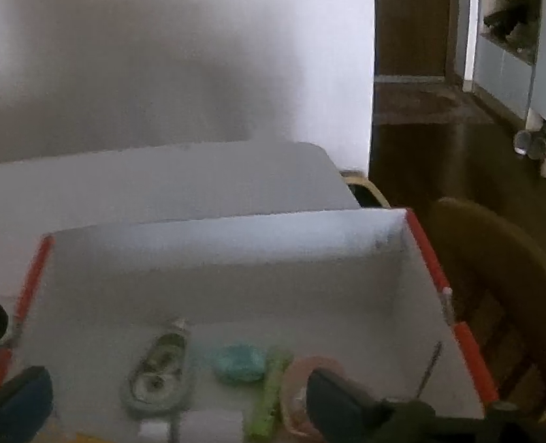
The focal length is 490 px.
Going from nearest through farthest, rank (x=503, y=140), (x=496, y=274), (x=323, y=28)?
(x=496, y=274)
(x=323, y=28)
(x=503, y=140)

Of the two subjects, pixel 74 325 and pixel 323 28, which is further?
pixel 323 28

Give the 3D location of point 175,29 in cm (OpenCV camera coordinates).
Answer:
(-21.4, -45.6, 107.3)

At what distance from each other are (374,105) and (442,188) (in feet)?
2.275

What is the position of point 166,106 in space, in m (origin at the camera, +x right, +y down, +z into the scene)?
(-0.259, -0.291, 1.181)

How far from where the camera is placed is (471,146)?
213.0 centimetres

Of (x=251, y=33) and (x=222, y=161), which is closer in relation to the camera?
(x=222, y=161)

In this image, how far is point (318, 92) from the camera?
1221mm

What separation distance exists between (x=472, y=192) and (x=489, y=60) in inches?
39.02

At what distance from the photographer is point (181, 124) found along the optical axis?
1.217 m

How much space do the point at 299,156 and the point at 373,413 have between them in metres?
0.505

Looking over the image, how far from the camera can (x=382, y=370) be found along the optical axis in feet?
1.093

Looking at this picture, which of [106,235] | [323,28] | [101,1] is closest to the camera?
[106,235]

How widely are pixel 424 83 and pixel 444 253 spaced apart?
2390mm

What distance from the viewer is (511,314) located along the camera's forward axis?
0.415 meters

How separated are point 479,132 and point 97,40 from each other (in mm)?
1867

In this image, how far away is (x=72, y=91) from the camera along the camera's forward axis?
1.114 m

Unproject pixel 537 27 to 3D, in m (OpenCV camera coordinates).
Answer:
(1.337, -0.969, 2.026)

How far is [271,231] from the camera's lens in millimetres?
327

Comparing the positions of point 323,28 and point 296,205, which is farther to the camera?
point 323,28

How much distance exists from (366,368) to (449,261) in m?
0.209

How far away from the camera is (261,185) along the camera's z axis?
0.534m

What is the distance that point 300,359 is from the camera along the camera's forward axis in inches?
12.57
